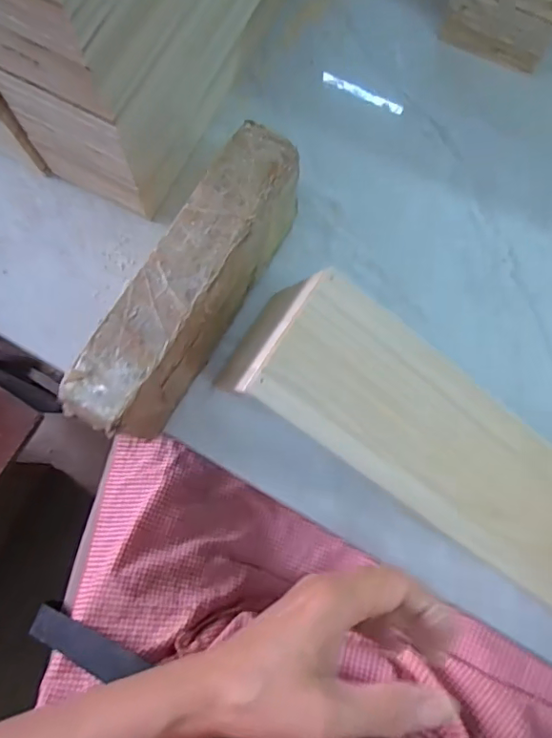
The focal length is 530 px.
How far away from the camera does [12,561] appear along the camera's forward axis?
1050mm

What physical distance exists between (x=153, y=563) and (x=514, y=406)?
0.335 meters

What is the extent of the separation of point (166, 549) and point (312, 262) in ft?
0.956

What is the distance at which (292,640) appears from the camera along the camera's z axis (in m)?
0.276

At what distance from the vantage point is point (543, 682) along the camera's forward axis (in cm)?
44.8

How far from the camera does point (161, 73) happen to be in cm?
31.5

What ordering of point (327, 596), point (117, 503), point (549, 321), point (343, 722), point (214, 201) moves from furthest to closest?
point (117, 503) → point (549, 321) → point (214, 201) → point (327, 596) → point (343, 722)

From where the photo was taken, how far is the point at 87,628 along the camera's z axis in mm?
441

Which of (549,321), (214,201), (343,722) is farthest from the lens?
(549,321)

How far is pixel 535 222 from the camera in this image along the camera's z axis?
1.431 feet

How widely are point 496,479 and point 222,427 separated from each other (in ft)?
0.636

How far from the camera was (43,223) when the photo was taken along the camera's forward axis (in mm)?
432

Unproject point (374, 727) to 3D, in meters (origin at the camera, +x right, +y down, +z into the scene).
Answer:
(0.047, 0.170, 0.255)

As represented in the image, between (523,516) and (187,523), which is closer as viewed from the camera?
(523,516)

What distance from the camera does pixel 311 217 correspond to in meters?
0.435

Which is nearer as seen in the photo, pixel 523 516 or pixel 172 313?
pixel 172 313

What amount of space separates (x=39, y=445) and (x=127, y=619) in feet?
2.269

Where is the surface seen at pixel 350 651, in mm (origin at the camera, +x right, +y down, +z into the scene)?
(63, 238, 452)

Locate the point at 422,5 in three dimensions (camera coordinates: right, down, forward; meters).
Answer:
(0.131, -0.324, 0.469)

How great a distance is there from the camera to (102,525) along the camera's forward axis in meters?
0.504

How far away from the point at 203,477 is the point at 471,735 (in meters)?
0.314

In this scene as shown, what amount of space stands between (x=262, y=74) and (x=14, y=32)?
25.0 cm

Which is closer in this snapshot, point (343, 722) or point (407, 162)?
point (343, 722)
